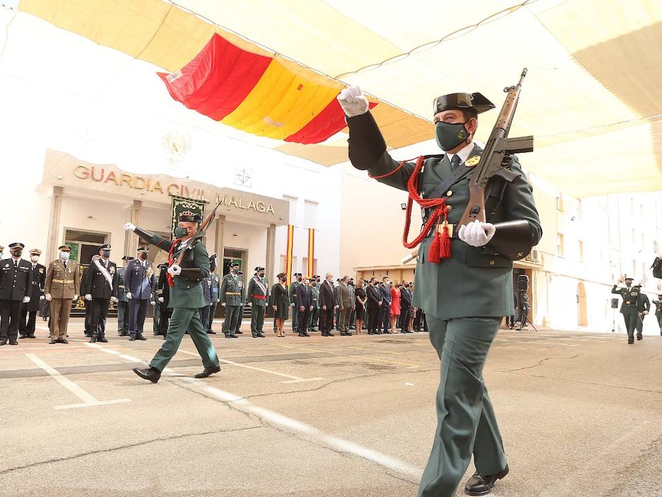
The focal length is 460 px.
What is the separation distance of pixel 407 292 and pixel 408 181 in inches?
637

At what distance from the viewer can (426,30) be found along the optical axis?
750cm

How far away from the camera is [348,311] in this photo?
1580 cm

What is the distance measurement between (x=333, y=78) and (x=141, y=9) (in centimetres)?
358

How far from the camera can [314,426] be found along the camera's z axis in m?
3.36

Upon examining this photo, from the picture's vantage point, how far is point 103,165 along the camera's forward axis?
16.8 meters

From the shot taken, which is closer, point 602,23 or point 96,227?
point 602,23

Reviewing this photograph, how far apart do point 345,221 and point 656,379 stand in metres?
24.2

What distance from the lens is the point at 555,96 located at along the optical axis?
9.00m

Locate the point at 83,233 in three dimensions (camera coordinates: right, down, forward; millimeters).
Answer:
(-9937, -562, 18551)

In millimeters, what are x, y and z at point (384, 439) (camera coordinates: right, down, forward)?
(371, 1315, 3087)

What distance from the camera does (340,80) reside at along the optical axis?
9.40 meters

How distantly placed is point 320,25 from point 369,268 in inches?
826

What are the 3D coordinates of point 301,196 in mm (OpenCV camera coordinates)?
(-1591, -2789, 24758)

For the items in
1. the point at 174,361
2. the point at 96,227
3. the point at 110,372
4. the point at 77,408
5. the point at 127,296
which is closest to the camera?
the point at 77,408

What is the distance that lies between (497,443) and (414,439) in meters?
0.95

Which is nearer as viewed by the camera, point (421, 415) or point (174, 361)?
point (421, 415)

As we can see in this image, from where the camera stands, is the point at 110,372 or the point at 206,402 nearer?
the point at 206,402

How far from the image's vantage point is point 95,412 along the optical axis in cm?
363

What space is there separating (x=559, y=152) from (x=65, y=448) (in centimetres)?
1216

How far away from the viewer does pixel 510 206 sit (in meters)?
2.05

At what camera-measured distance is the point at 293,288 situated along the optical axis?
1441cm

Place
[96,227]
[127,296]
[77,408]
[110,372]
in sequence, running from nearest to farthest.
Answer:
[77,408]
[110,372]
[127,296]
[96,227]
